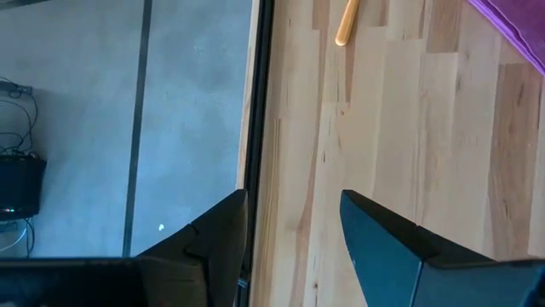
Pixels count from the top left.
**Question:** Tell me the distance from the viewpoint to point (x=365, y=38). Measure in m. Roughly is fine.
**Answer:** 0.4

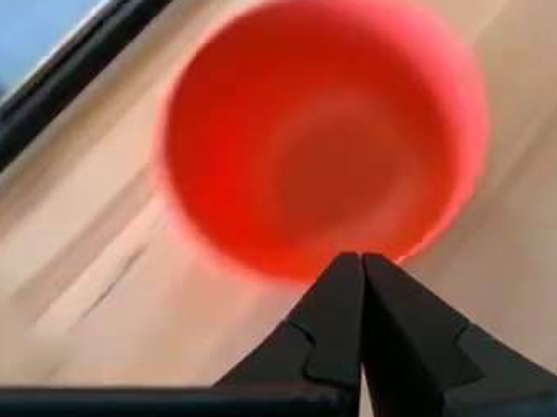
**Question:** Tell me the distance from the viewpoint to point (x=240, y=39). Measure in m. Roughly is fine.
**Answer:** 0.3

